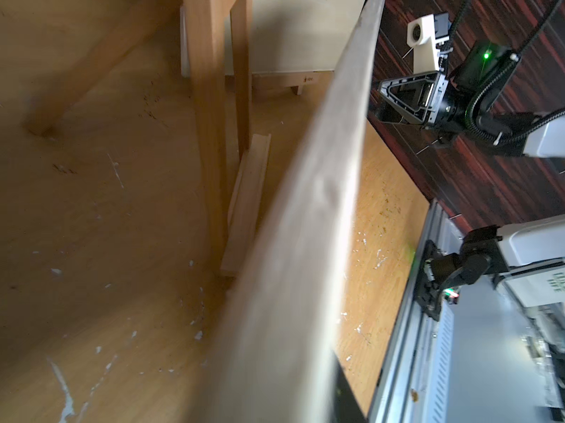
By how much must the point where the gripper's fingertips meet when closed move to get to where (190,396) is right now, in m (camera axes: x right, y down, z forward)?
(-0.086, 0.107, 0.122)

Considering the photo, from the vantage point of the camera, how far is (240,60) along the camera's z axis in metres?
0.229

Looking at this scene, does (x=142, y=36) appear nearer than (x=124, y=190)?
Yes

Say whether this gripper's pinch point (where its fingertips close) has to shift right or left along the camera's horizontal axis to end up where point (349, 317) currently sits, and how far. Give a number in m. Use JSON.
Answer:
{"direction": "right", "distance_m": 0.102}

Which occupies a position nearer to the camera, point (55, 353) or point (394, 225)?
point (55, 353)

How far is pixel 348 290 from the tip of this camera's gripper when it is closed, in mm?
322

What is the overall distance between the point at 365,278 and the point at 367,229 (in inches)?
4.14

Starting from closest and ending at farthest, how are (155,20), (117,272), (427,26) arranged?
1. (155,20)
2. (117,272)
3. (427,26)

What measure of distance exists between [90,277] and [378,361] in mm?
383

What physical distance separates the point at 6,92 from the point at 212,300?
280 mm

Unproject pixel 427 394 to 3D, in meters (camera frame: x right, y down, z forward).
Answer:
(0.227, 0.269, 0.363)

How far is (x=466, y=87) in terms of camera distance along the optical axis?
1.186 ft

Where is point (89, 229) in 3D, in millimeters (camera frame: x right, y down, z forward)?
(-183, 16, 228)

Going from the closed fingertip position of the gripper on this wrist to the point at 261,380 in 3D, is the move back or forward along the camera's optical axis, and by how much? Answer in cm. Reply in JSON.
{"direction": "back", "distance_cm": 1.9}

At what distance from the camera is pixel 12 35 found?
0.871ft

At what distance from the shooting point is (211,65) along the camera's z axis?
13.4 cm

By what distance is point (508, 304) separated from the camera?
0.691 m

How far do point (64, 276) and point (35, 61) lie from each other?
230mm

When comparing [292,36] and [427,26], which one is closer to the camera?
[427,26]

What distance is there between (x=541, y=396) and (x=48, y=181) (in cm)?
102.1

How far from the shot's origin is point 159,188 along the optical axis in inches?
11.18

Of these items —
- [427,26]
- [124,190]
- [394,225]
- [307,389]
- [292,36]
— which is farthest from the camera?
[394,225]

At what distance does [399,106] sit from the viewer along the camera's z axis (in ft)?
1.112

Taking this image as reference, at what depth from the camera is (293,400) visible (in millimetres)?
74

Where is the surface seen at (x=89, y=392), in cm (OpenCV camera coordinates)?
(-14.9, 13.1, 18.4)

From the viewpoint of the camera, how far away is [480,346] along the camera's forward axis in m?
0.505

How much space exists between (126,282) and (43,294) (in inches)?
2.19
